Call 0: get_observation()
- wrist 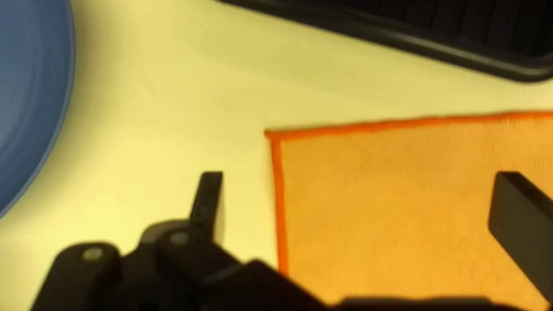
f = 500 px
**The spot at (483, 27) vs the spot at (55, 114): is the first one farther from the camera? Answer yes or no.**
yes

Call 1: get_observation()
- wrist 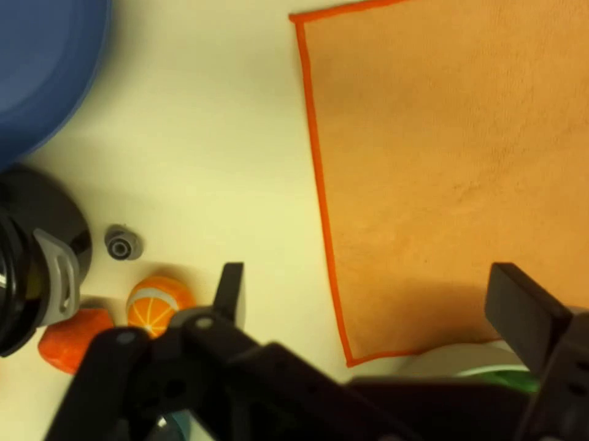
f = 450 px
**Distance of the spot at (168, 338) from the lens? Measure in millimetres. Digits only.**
116

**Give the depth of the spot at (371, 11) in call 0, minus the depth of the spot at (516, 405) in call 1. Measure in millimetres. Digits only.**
212

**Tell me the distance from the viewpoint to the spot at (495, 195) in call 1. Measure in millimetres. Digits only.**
343

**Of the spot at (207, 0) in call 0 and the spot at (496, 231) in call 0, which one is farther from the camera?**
spot at (207, 0) in call 0

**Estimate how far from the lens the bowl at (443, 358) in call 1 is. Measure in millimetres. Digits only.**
333

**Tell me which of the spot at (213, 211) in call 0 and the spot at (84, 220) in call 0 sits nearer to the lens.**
spot at (213, 211) in call 0

